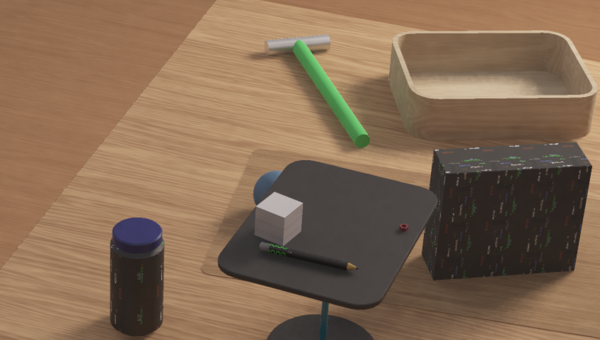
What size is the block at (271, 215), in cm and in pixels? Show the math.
Actual span: about 6.2 cm
Edges: (255, 210), (301, 227)
Span in the image = sqrt((301 - 255)^2 + (227 - 210)^2) = 49 px
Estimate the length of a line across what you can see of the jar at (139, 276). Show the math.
Actual span: about 6.8 cm
Edges: (110, 276), (163, 276)
Span in the image = 163 - 110 = 53 px
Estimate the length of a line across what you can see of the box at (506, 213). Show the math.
Actual span: about 18.3 cm
Edges: (503, 145), (510, 274)
Span in the image = sqrt((510 - 503)^2 + (274 - 145)^2) = 129 px
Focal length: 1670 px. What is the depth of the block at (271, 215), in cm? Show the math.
Depth = focal length * actual span / span in the image = 1670 * 6.2 / 49 = 211.3 cm
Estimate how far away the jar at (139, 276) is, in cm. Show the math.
Depth = focal length * actual span / span in the image = 1670 * 6.8 / 53 = 214.3 cm
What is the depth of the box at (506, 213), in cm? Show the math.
Depth = focal length * actual span / span in the image = 1670 * 18.3 / 129 = 236.9 cm
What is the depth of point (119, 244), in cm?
207.8
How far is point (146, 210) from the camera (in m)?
2.402
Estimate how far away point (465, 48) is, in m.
2.794
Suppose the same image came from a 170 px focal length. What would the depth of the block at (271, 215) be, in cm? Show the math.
Depth = focal length * actual span / span in the image = 170 * 6.2 / 49 = 21.5 cm
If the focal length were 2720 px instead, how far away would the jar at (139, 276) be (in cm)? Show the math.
Depth = focal length * actual span / span in the image = 2720 * 6.8 / 53 = 349.0 cm
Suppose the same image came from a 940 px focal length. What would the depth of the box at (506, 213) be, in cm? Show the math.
Depth = focal length * actual span / span in the image = 940 * 18.3 / 129 = 133.3 cm
